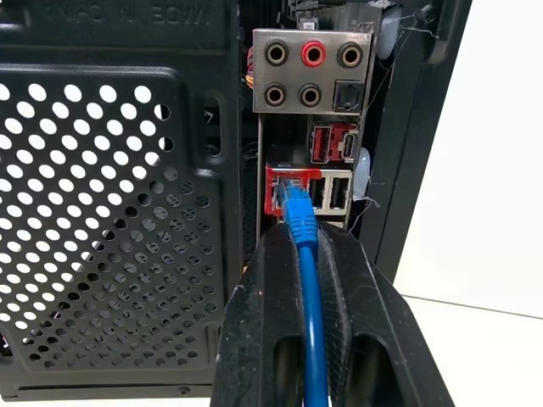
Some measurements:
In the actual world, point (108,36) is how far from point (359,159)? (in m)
about 0.088 m
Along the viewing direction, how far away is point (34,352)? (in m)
about 0.153 m
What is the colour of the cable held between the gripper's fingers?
The cable is blue.
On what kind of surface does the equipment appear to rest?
A plain white surface.
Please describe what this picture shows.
A black gripper holds a cable's plug at one of the ports on the back of a computer case, beside a perforated black metal panel.
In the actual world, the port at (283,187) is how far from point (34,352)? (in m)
about 0.141 m
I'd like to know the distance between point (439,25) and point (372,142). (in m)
about 0.039 m
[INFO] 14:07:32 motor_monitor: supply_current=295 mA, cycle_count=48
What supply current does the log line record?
The log line records a supply current of 295 mA.
